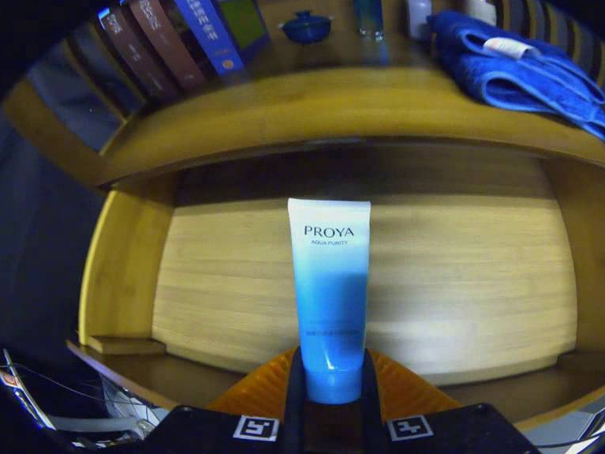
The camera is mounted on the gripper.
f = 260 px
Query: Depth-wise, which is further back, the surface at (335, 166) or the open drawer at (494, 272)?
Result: surface at (335, 166)
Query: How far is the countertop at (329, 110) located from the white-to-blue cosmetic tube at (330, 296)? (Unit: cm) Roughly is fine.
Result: 14
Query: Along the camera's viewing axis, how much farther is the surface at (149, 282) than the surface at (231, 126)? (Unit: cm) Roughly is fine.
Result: 9
